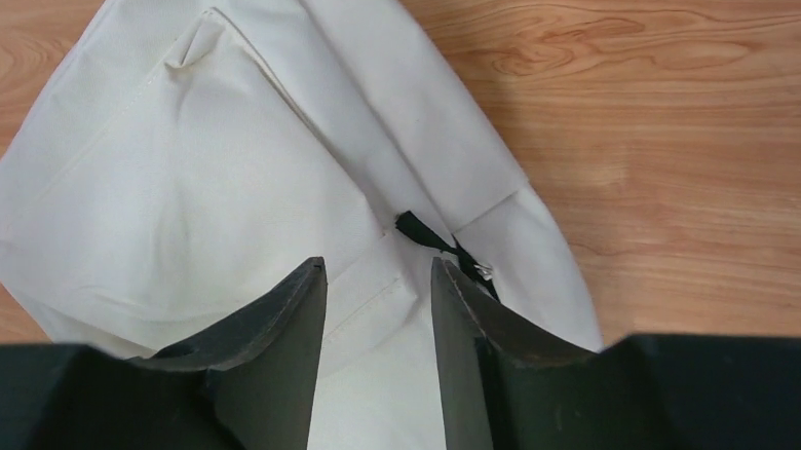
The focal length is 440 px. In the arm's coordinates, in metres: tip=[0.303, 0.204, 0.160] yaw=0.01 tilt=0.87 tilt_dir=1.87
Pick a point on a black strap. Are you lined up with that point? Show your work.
Black strap: at (413, 228)
Going straight down, the gripper lands at: (414, 247)
Gap right in the picture ≈ -0.001 m
Gap up in the picture ≈ 0.009 m
Picture right, in the arm's axes = (cos(yaw), sin(yaw)) = (cos(0.01), sin(0.01)) = (1.000, 0.010)
Picture up, in the arm's axes = (-sin(yaw), cos(yaw)) = (-0.010, 1.000)
Move = gap right * picture right + gap up * picture up = -0.001 * (1.000, 0.010) + 0.009 * (-0.010, 1.000) = (-0.001, 0.009) m
New position = tip + move = (0.303, 0.204) + (-0.001, 0.009) = (0.302, 0.213) m
Distance to move = sqrt((-0.001)^2 + 0.009^2) = 0.009 m
Lined up (within 0.02 m)? 0.009 < 0.02, so yes
